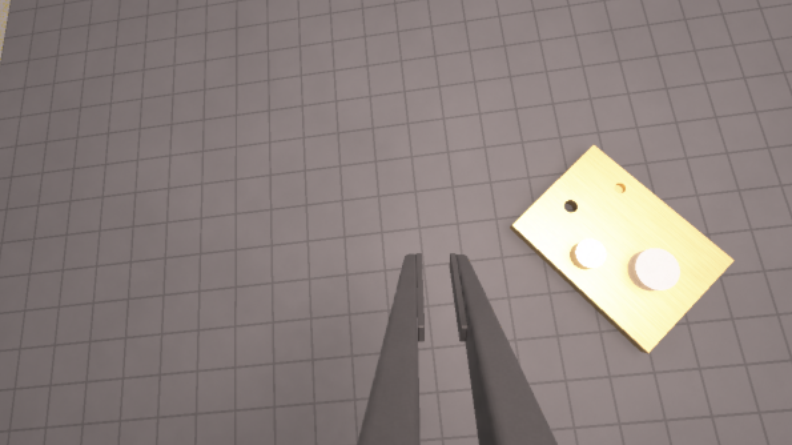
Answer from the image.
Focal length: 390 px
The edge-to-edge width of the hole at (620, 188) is 0.3 in.
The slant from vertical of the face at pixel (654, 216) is 90 deg.
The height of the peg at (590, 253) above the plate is 0.5 in.
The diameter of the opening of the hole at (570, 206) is 0.4 in.
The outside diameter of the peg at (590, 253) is 0.7 in.
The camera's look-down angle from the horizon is 76 deg.
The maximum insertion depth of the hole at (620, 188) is 0.2 in.
